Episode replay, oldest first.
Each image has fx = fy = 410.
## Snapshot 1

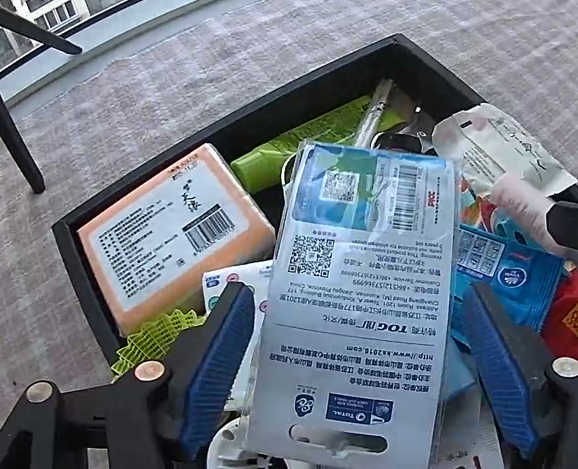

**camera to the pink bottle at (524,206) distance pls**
about 18.9 cm

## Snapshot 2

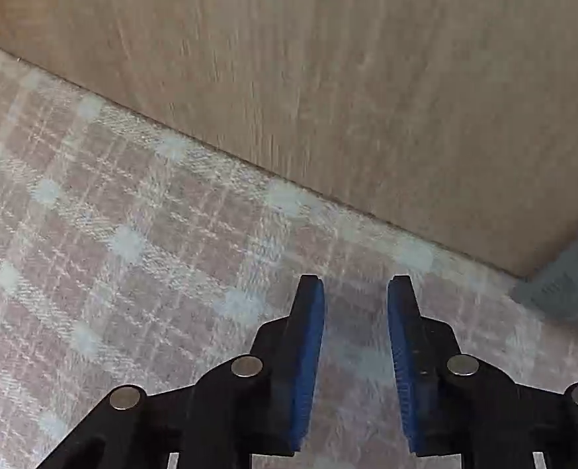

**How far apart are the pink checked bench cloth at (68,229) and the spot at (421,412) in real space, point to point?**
about 14.6 cm

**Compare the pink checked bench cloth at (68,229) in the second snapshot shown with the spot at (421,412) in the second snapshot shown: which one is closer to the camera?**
the spot at (421,412) in the second snapshot shown

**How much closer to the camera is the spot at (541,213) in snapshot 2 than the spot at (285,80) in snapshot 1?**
26.3 cm

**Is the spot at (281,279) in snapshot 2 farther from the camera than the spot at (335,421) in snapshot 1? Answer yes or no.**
yes

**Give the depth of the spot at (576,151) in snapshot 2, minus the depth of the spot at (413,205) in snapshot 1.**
-4.7 cm

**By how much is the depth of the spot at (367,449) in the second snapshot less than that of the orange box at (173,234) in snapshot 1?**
11.2 cm

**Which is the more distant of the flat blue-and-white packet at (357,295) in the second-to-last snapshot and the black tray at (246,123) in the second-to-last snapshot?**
the black tray

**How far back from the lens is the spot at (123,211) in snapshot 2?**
about 15.1 cm

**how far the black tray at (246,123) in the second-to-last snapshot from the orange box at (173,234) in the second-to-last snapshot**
about 9.8 cm

